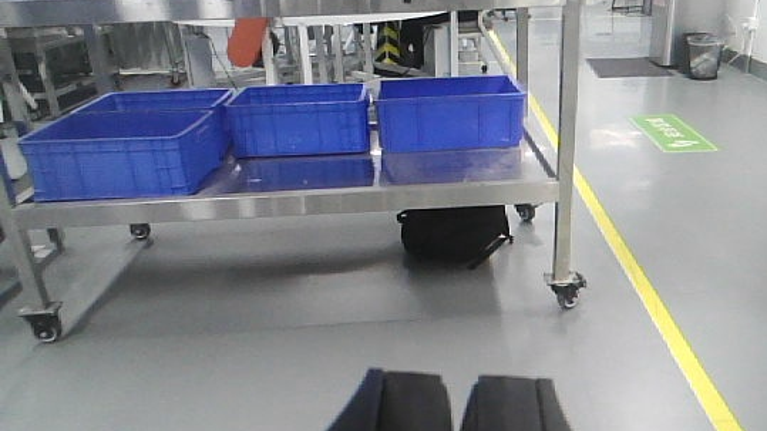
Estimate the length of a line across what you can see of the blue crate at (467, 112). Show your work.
Real size ~ 43.6 cm
Opposite edges: (379, 116), (524, 110)
Size in the image = sqrt((524 - 379)**2 + (116 - 110)**2) = 145 px
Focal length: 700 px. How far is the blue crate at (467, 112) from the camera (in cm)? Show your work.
Distance = focal length * real size / size in the image = 700 * 43.6 / 145 = 210.5 cm
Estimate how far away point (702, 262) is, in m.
2.254
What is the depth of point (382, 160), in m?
2.061
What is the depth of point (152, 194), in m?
1.803
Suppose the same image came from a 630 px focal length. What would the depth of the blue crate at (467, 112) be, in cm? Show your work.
Distance = focal length * real size / size in the image = 630 * 43.6 / 145 = 189.4 cm
